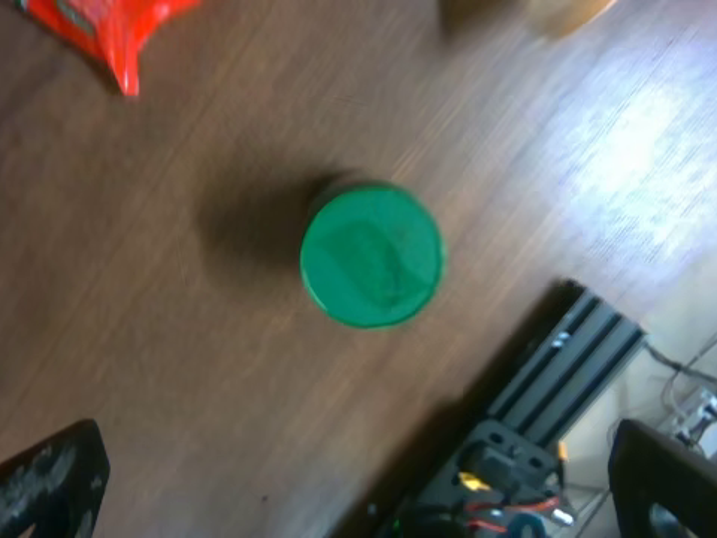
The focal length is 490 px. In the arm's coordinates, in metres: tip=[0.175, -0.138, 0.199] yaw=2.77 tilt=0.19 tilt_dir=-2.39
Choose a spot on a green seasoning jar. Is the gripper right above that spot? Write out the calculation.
Green seasoning jar: pixel (372, 245)
Spot straight below the gripper: (341, 273)
Error right in the image ≈ 0.013 m
Error up in the image ≈ 0.013 m
Image right, in the arm's axes = (cos(yaw), sin(yaw)) = (cos(2.77), sin(2.77)) = (-0.932, 0.363)
Image up, in the arm's axes = (-sin(yaw), cos(yaw)) = (-0.363, -0.932)
Move = error right * image right + error up * image up = 0.013 * (-0.932, 0.363) + 0.013 * (-0.363, -0.932) = (-0.017, -0.007) m
New position = tip + move = (0.175, -0.138) + (-0.017, -0.007) = (0.158, -0.145) m
Length of the move = sqrt((-0.017)^2 + (-0.007)^2) = 0.018 m
Lined up (within 0.02 m)? 0.018 < 0.02, so yes
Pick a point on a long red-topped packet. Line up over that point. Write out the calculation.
Long red-topped packet: pixel (109, 27)
Spot straight below the gripper: (341, 273)
Error right in the image ≈ -0.110 m
Error up in the image ≈ 0.112 m
Image right, in the arm's axes = (cos(yaw), sin(yaw)) = (cos(2.77), sin(2.77)) = (-0.932, 0.363)
Image up, in the arm's axes = (-sin(yaw), cos(yaw)) = (-0.363, -0.932)
Move = error right * image right + error up * image up = -0.110 * (-0.932, 0.363) + 0.112 * (-0.363, -0.932) = (0.062, -0.144) m
New position = tip + move = (0.175, -0.138) + (0.062, -0.144) = (0.237, -0.282) m
Length of the move = sqrt(0.062^2 + (-0.144)^2) = 0.157 m
Lined up to begin with (within 0.02 m)? 0.157 >= 0.02, so no
